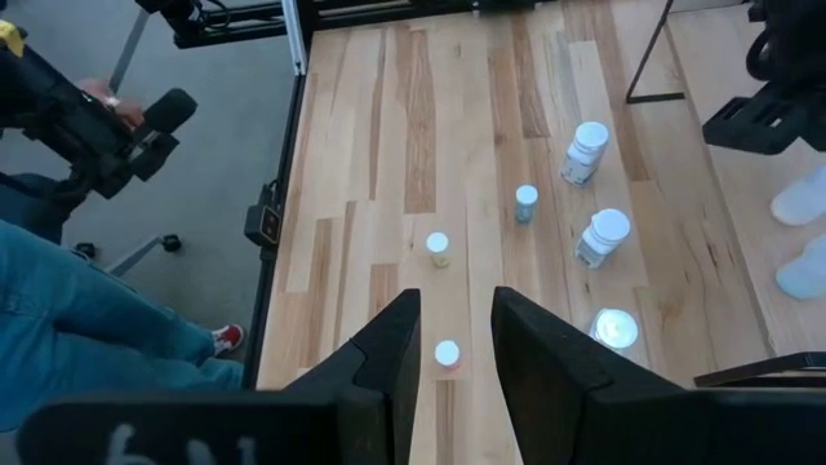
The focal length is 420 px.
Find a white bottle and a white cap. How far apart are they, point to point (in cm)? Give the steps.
White bottle: pixel (589, 144), depth ≈ 51.1 cm
White cap: pixel (617, 331), depth ≈ 41.8 cm
Offset across the image ≈ 20.9 cm
Depth offset = 51.1 − 41.8 = 9.3 cm
Straight-line distance = √(offset across the image² + depth offset²) = √(20.9² + 9.3²) = 22.9 cm
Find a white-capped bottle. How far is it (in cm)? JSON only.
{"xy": [798, 204], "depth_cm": 35.5}
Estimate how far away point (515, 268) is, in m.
0.549
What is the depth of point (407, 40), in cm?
75.7
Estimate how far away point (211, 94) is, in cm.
208.0
